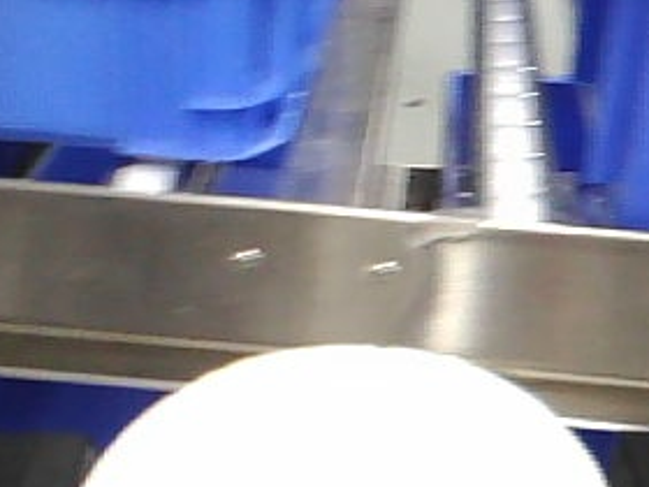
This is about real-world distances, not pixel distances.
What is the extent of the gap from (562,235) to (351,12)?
1.015 feet

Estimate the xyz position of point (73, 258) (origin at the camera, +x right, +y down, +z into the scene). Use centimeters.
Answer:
(-10.9, 0.6, 49.8)

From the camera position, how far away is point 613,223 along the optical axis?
0.47 meters

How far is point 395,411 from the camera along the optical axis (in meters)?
0.12

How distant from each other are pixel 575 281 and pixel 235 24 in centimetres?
17.8

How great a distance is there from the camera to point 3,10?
0.48m

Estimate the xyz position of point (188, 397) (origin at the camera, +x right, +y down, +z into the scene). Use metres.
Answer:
(-0.014, 0.015, 0.116)

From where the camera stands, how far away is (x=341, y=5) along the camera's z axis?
0.72 metres

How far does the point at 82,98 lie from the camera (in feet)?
1.63

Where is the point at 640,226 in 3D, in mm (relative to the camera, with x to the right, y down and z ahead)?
(129, -7, 468)

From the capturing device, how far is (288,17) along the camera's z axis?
1.687ft

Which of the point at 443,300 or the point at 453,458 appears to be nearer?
the point at 453,458

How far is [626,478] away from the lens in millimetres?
108

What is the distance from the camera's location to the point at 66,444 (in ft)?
0.37

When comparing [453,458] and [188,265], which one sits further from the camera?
[188,265]

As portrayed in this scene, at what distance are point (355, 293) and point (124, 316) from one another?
103mm

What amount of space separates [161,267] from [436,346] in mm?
123

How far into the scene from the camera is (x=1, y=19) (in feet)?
1.58

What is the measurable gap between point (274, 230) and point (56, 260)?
97 millimetres

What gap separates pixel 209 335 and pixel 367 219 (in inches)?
3.51
